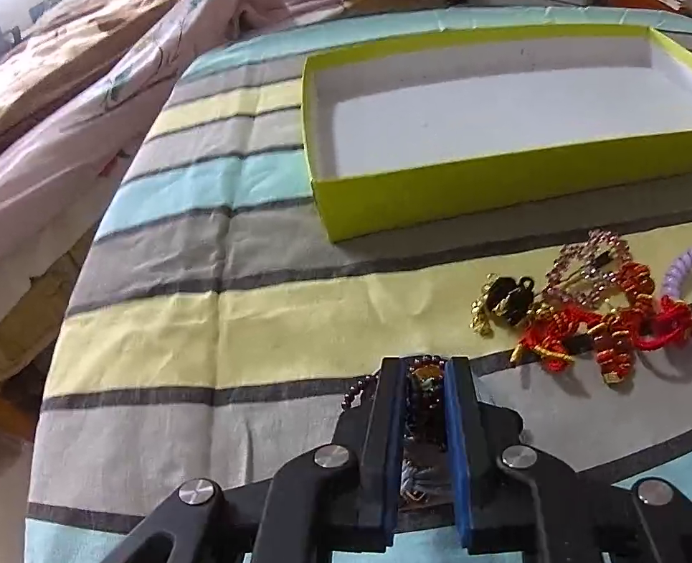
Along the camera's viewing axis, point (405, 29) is 350 mm out.
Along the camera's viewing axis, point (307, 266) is 193 mm out.
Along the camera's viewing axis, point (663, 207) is 178 mm out.
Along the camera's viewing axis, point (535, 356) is 149 mm out.
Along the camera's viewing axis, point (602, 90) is 248 mm out.
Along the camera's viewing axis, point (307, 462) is 79 mm out.
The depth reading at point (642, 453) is 116 mm.
